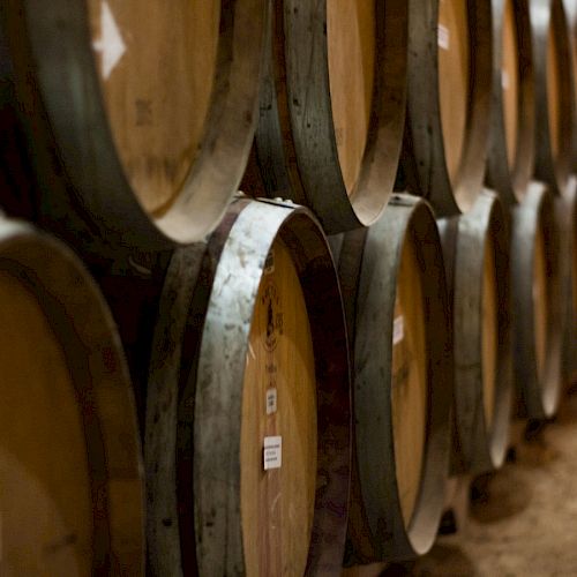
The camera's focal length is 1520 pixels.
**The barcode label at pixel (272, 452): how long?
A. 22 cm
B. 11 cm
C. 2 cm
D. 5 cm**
D

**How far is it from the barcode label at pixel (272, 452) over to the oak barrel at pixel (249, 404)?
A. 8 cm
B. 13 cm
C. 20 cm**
B

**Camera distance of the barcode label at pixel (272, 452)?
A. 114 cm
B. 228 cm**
B

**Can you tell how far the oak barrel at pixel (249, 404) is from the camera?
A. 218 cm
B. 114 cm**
A

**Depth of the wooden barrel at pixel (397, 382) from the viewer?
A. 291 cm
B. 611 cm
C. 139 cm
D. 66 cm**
A

